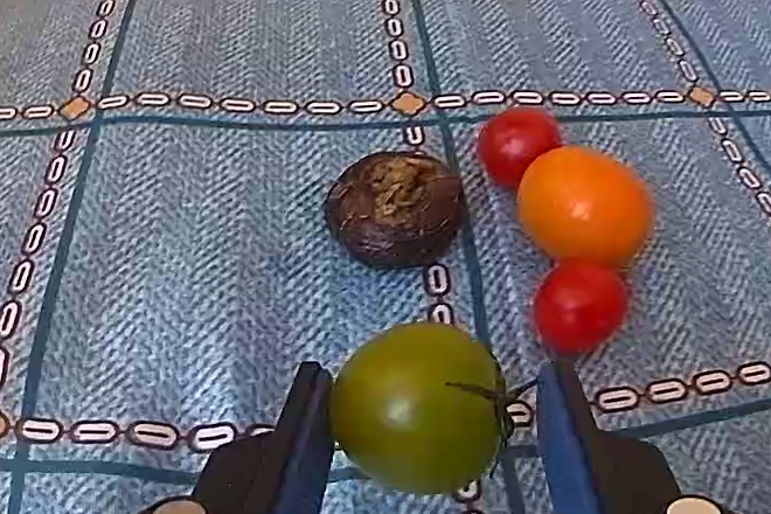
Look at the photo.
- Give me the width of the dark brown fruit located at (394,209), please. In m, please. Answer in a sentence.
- Side to side, the width of the dark brown fruit located at (394,209) is about 0.042 m.
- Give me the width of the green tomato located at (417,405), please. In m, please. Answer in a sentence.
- Side to side, the width of the green tomato located at (417,405) is about 0.028 m.
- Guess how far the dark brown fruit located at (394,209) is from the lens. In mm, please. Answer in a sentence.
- The distance from the camera to the dark brown fruit located at (394,209) is 205 mm.
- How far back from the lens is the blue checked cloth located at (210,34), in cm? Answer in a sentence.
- Measured from the camera, the blue checked cloth located at (210,34) is 28.1 cm away.
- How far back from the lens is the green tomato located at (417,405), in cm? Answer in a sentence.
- The estimated depth of the green tomato located at (417,405) from the camera is 10.7 cm.
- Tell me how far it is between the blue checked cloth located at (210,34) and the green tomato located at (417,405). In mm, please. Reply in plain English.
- Straight-line distance, the blue checked cloth located at (210,34) to the green tomato located at (417,405): 220 mm.
